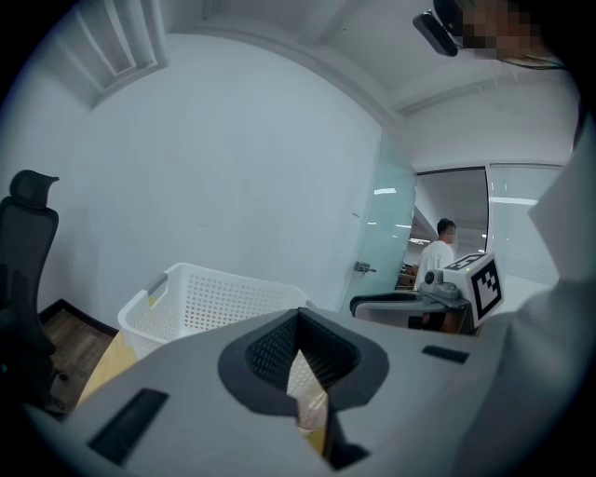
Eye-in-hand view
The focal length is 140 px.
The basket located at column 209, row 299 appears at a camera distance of 354 mm.
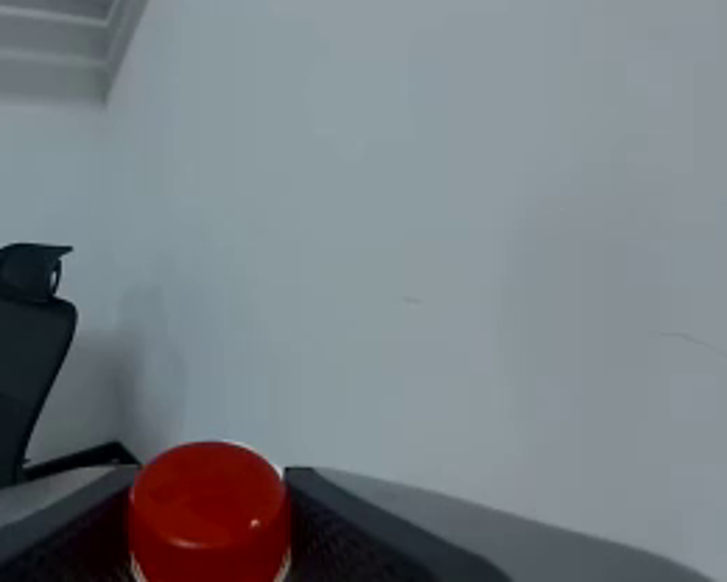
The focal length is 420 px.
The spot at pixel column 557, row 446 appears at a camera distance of 659 mm.
